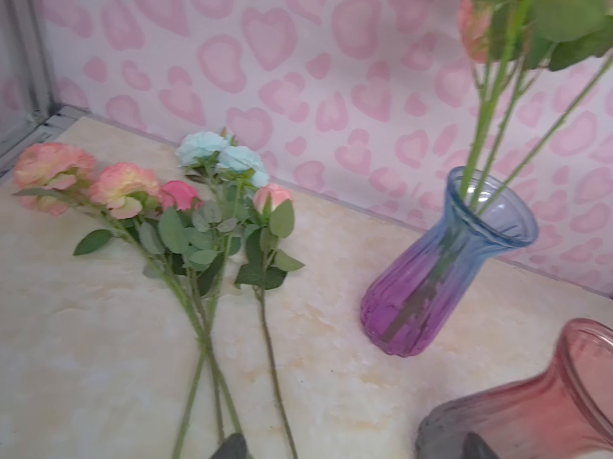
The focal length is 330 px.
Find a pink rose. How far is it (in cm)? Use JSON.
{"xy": [126, 186], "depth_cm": 38.0}
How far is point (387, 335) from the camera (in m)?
0.417
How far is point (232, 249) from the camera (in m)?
0.444
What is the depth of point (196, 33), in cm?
45.5
